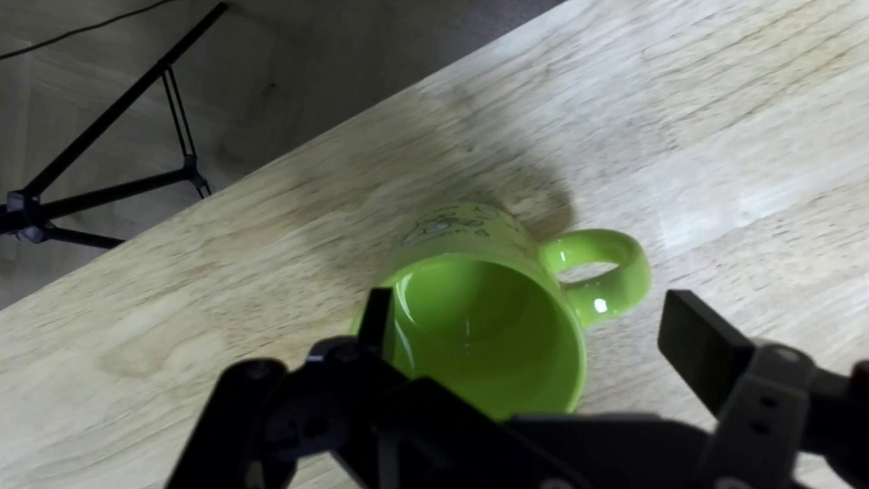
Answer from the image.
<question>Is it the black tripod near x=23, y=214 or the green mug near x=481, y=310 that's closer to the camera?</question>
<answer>green mug</answer>
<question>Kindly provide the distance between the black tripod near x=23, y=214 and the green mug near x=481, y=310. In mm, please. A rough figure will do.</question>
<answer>579</answer>
